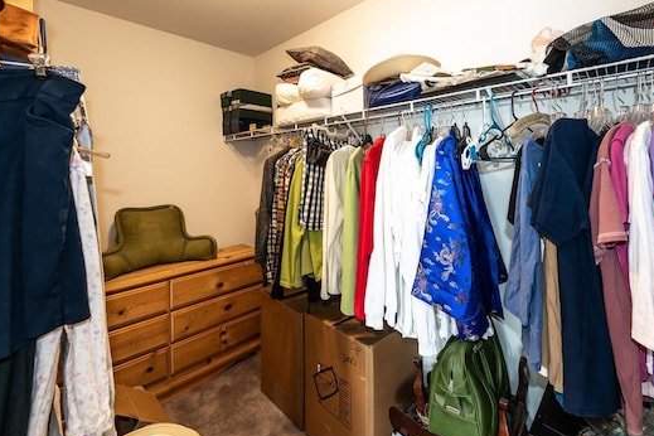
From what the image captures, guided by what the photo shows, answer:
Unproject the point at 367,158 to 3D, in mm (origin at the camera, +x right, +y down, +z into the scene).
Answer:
(175, -250, 1315)

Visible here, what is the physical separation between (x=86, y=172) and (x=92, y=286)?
29 cm

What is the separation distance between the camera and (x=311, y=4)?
2.05 meters

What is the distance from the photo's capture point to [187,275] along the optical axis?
7.38 feet

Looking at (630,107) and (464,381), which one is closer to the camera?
(630,107)

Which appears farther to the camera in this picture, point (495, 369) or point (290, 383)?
point (290, 383)

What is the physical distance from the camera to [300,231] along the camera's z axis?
1581 mm

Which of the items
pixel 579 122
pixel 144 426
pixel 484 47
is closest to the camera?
pixel 579 122

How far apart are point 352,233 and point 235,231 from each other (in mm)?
1947

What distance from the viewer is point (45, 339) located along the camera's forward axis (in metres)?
0.71

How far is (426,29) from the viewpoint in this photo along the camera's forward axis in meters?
1.70

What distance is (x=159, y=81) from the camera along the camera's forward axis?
255 cm

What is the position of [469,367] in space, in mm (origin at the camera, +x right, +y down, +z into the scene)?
(549, 571, 1173)

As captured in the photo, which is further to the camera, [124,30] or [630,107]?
[124,30]

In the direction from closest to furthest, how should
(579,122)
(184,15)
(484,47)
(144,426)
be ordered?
(579,122)
(144,426)
(484,47)
(184,15)

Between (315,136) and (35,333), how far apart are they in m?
1.33

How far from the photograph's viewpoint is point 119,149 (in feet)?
7.83

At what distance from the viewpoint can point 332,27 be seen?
2.21 metres

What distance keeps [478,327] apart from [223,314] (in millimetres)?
1941

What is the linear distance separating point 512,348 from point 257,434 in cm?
146

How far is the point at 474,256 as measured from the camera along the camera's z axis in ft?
3.35

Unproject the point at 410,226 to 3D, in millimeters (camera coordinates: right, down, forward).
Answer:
(306, 30, 1127)

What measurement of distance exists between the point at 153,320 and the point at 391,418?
159 cm
